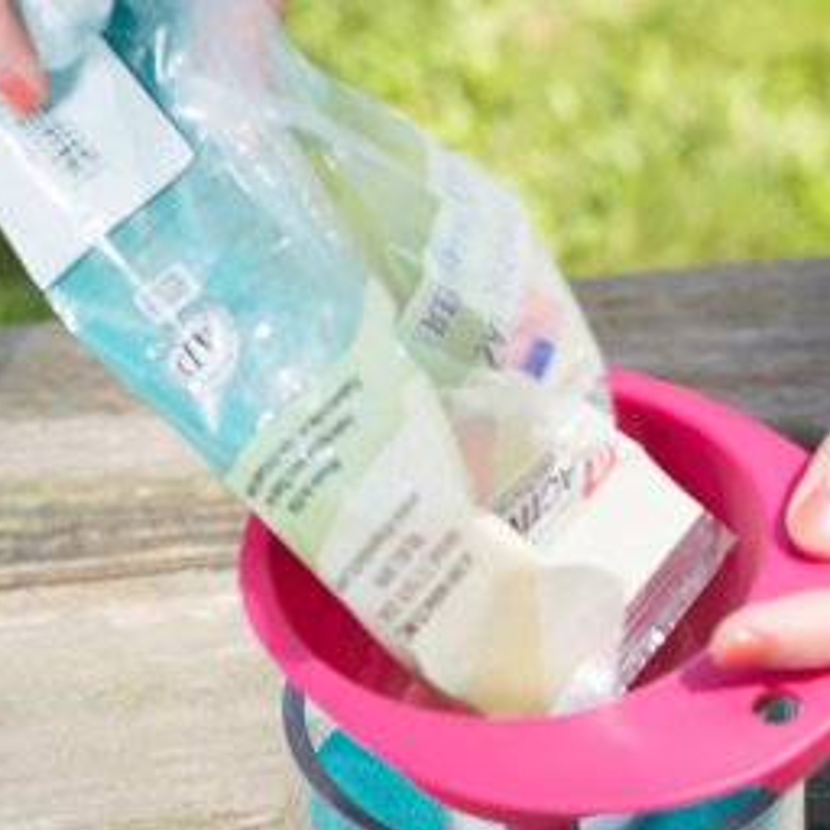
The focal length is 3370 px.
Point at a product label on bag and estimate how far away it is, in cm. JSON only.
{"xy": [72, 160], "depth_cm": 74.6}
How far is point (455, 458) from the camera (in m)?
0.761
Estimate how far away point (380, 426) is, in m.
0.750
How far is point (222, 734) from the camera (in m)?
1.013
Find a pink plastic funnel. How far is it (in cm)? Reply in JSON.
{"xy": [643, 721], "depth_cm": 76.6}
